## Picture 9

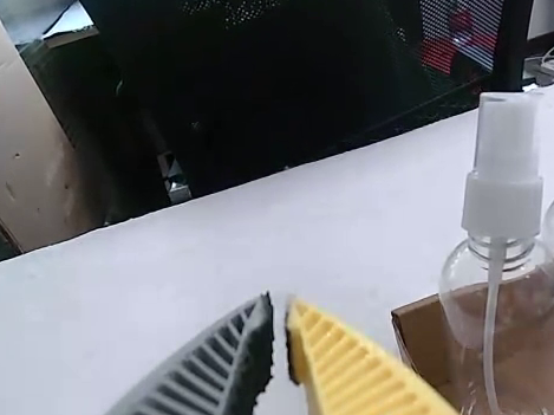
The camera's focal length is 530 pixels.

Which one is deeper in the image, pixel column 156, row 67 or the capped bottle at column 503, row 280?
Pixel column 156, row 67
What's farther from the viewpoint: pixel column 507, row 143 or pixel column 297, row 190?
Pixel column 297, row 190
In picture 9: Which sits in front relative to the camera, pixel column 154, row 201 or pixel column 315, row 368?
Pixel column 315, row 368
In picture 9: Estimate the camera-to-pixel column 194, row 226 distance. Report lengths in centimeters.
44.1 centimetres
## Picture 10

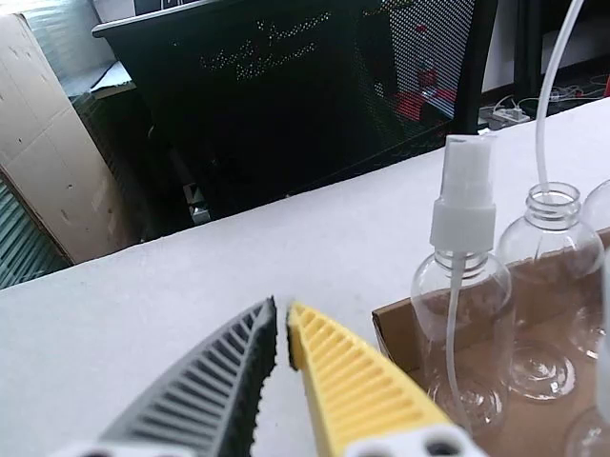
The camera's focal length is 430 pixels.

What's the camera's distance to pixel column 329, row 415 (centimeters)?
9.2 centimetres
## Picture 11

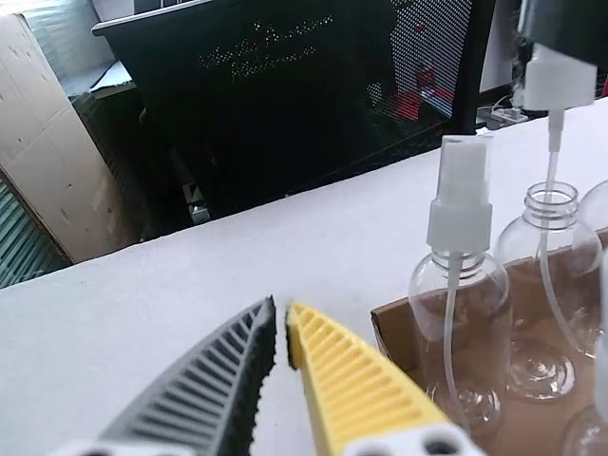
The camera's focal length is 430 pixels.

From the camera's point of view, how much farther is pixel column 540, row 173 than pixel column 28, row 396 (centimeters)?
7.2 centimetres
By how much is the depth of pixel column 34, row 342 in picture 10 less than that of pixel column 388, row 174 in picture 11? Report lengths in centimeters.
7.7 centimetres
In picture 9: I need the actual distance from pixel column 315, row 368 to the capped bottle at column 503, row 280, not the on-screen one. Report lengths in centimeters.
9.0 centimetres
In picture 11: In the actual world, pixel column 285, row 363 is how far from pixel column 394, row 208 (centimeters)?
18.8 centimetres
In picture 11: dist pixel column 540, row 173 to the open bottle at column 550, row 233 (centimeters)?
25.1 centimetres
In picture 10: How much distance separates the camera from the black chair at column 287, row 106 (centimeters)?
60.6 centimetres
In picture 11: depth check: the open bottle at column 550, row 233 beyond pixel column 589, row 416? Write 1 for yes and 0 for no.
0
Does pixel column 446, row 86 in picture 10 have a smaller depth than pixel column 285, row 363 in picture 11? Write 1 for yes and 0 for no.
0
